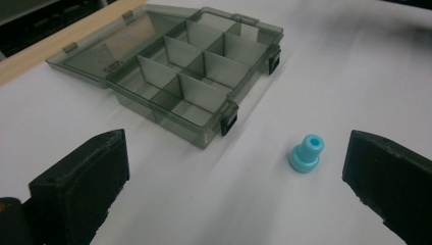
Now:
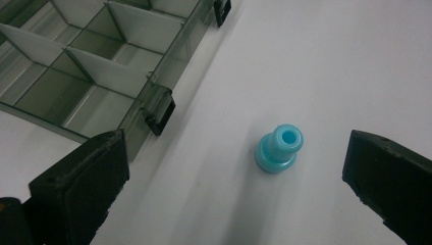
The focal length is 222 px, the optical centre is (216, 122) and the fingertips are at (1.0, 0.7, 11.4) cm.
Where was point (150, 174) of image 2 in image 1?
[215, 160]
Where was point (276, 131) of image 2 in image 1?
[307, 137]
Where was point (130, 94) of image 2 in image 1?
[208, 109]
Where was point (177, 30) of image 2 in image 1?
[246, 71]
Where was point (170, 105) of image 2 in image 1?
[235, 117]
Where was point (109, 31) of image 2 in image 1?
[198, 68]
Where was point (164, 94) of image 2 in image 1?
[234, 108]
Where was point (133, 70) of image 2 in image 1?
[217, 90]
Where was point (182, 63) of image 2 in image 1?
[243, 94]
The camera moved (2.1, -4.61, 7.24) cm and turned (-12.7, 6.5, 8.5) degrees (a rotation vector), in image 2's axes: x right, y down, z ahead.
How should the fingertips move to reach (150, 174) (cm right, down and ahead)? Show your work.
In image 1: (215, 160)
Lens distortion: small
Corrected for the turn = (215, 160) rotated by (12.7, -6.5, -8.5) degrees = (192, 112)
Parallax in y = 112 - 174 = -62 px
Pixels from centre = 112 - 122 = -10 px
Depth = (focal length × move down - pixels from centre × move ahead) / parallax = (222 × (-4.61) - (-10) × 7.24) / (-62) = (-1023.42 - (-72.4)) / (-62) = -951.02 / (-62) = 15.3 cm
Right of the camera = (x - centre x) × depth / focal length = (150 - 216) × 15.3 / 222 = -4.5 cm
Down from the camera = (y - centre y) × depth / focal length = (174 - 122) × 15.3 / 222 = 3.6 cm
From the fingertips = (right, down, depth) - fingertips = (-4.5, 3.6, 15.3) - (1.0, 0.7, 11.4) = (-5.5, 2.9, 3.9) cm
Is that point where the fingertips would close? no
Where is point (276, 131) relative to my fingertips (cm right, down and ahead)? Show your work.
In image 1: (307, 137)
Lens distortion: small
Corrected for the turn = (307, 137) rotated by (12.7, -6.5, -8.5) degrees = (278, 76)
Parallax in y = 76 - 131 = -55 px
Pixels from centre = 76 - 122 = -46 px
Depth = (focal length × move down - pixels from centre × move ahead) / parallax = (222 × (-4.61) - (-46) × 7.24) / (-55) = (-1023.42 - (-333.04)) / (-55) = -690.38 / (-55) = 12.6 cm
Right of the camera = (x - centre x) × depth / focal length = (276 - 216) × 12.6 / 222 = 3.4 cm
Down from the camera = (y - centre y) × depth / focal length = (131 - 122) × 12.6 / 222 = 0.5 cm
From the fingertips = (right, down, depth) - fingertips = (3.4, 0.5, 12.6) - (1.0, 0.7, 11.4) = (2.4, -0.2, 1.2) cm
Is that point where the fingertips would close? maybe
